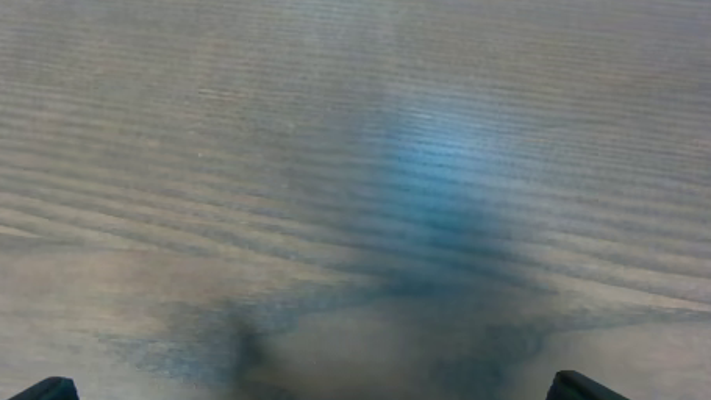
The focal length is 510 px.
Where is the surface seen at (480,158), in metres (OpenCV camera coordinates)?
(0.052, -0.017, 0.224)

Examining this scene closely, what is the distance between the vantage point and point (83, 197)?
198mm

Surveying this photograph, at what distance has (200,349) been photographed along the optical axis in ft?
0.575

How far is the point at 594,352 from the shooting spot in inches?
7.44

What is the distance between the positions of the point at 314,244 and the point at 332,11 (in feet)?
0.414

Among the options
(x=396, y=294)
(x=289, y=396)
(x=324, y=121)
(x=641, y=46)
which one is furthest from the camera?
(x=641, y=46)

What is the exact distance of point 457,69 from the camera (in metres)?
0.246

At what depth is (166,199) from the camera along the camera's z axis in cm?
20.1

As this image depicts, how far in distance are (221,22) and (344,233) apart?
0.128 metres

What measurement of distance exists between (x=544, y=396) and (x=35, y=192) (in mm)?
201

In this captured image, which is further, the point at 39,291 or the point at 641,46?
the point at 641,46

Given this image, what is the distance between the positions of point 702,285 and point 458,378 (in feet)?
0.339

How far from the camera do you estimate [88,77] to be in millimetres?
227

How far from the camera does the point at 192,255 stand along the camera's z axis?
0.627 feet

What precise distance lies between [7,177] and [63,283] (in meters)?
0.057

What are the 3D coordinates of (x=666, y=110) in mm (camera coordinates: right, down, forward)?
(139, -40, 244)

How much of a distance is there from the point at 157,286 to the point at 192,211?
0.033 m

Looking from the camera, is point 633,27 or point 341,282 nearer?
point 341,282

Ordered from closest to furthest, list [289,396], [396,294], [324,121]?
[289,396]
[396,294]
[324,121]

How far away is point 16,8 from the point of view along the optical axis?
9.60 inches

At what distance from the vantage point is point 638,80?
252mm

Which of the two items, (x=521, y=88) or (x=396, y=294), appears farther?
(x=521, y=88)

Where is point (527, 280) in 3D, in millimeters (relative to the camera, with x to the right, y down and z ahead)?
(65, 31, 200)
